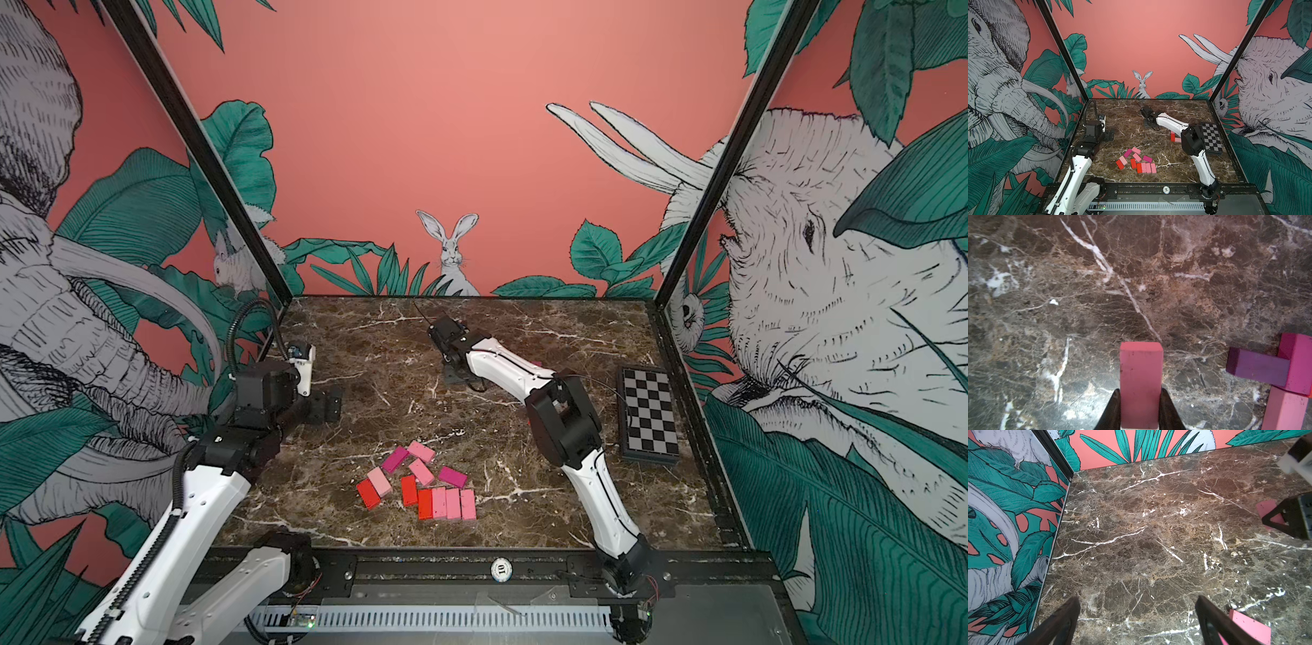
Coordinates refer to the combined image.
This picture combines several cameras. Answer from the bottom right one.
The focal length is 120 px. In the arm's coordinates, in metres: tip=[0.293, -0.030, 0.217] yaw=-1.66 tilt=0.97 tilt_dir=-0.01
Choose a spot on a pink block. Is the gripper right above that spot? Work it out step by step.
Pink block: at (1250, 625)
Where the gripper would land: (1147, 602)
Offset right in the picture ≈ 0.190 m
Offset up in the picture ≈ -0.035 m
Picture right, in the arm's axes = (cos(yaw), sin(yaw)) = (cos(-1.66), sin(-1.66)) = (-0.089, -0.996)
Picture up, in the arm's axes = (-sin(yaw), cos(yaw)) = (0.996, -0.089)
Move = offset right · picture right + offset up · picture up = 0.190 · (-0.089, -0.996) + (-0.035) · (0.996, -0.089) = (-0.052, -0.186) m
Target = tip + move = (0.293, -0.030) + (-0.052, -0.186) = (0.241, -0.216) m
Length of the move = √((-0.052)² + (-0.186)²) = 0.193 m
Lined up (within 0.02 m)? 0.193 ≥ 0.02, so no
